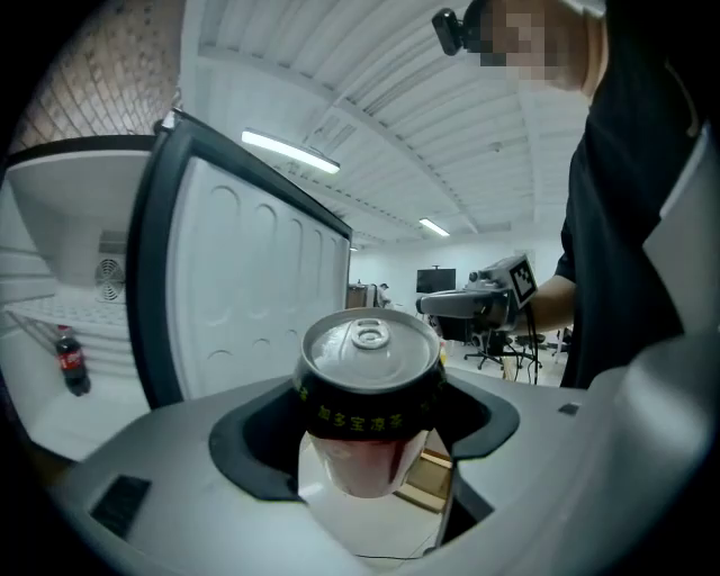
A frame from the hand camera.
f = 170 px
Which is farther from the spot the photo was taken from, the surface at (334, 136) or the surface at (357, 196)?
surface at (357, 196)
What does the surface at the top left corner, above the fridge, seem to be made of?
Brick
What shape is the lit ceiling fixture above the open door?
It is a long, narrow, straight strip.
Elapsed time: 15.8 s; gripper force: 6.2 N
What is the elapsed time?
The elapsed time is 15.8 s.
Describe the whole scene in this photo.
A gripper holds a drink can in a bright indoor room with a white ribbed ceiling. On the left, an open fridge has a dark bottle with a red label inside. On the right stands a person in dark clothing, near another device with a black-and-white marker, with chairs and a screen in the background.
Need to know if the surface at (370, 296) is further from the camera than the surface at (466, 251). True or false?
false
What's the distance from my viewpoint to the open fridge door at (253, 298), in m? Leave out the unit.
0.20
